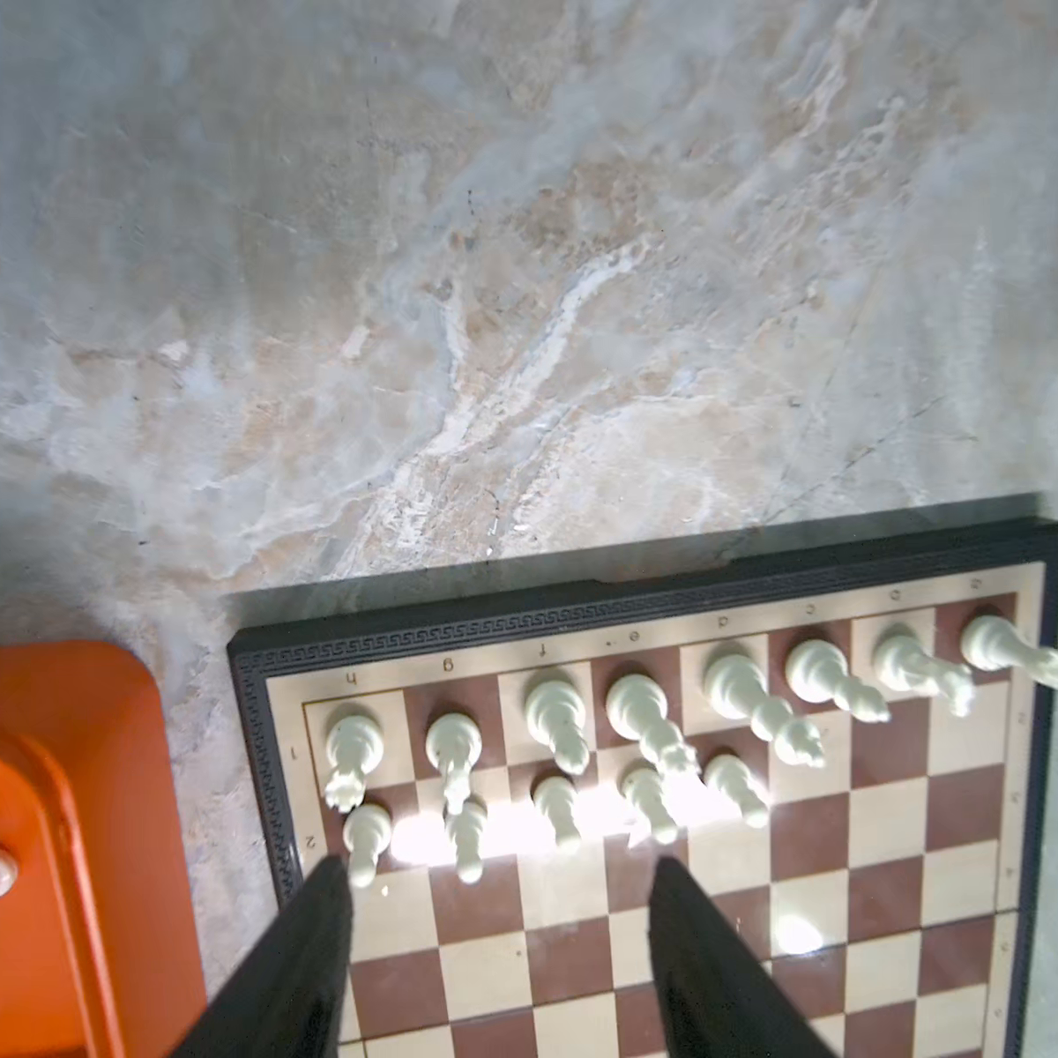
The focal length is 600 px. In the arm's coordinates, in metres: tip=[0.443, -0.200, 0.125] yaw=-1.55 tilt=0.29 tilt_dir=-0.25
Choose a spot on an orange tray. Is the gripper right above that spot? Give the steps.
Orange tray: pixel (103, 733)
Where the gripper would land: (467, 651)
Gap right in the picture ≈ -0.104 m
Gap up in the picture ≈ -0.013 m
Picture right, in the arm's axes = (cos(yaw), sin(yaw)) = (cos(-1.55), sin(-1.55)) = (0.021, -1.000)
Picture up, in the arm's axes = (-sin(yaw), cos(yaw)) = (1.000, 0.021)
Move = gap right × picture right + gap up × picture up = -0.104 × (0.021, -1.000) + (-0.013) × (1.000, 0.021) = (-0.015, 0.104) m
Target = tip + move = (0.443, -0.200) + (-0.015, 0.104) = (0.428, -0.096) m
Distance to move = √((-0.015)² + 0.104²) = 0.105 m
Lined up (within 0.02 m)? 0.105 ≥ 0.02, so no
